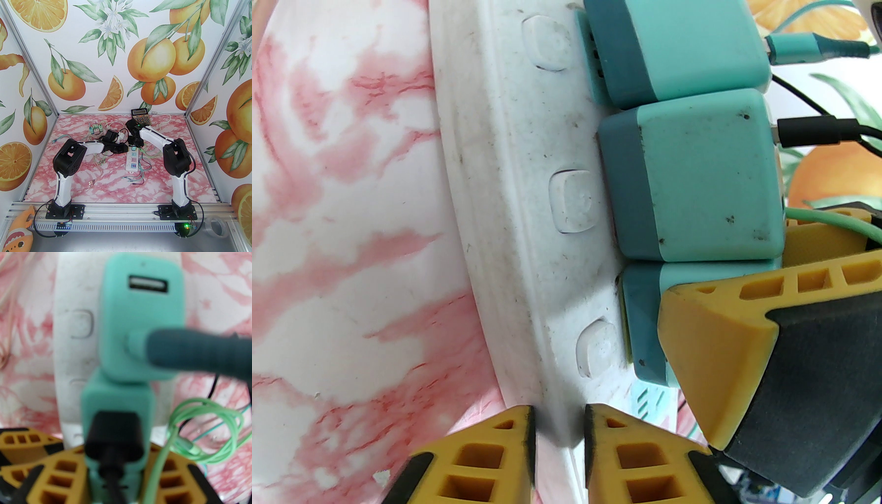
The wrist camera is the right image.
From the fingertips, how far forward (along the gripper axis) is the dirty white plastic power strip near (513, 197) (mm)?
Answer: 6 millimeters.
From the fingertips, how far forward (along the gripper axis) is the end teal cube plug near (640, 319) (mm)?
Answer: 11 millimeters.
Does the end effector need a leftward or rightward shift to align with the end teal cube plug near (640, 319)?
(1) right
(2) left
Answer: 1
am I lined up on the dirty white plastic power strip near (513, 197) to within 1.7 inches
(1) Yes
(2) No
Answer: 2
